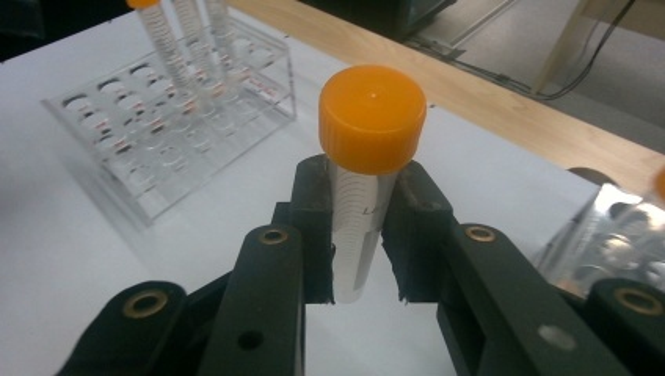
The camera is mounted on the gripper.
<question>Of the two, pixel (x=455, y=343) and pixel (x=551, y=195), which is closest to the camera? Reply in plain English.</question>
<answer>Pixel (x=455, y=343), by the look of it.</answer>
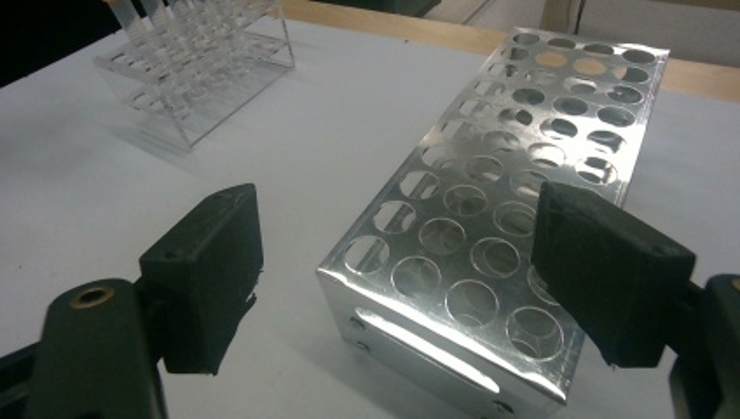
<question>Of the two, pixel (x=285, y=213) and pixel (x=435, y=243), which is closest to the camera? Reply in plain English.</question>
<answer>Pixel (x=435, y=243), by the look of it.</answer>
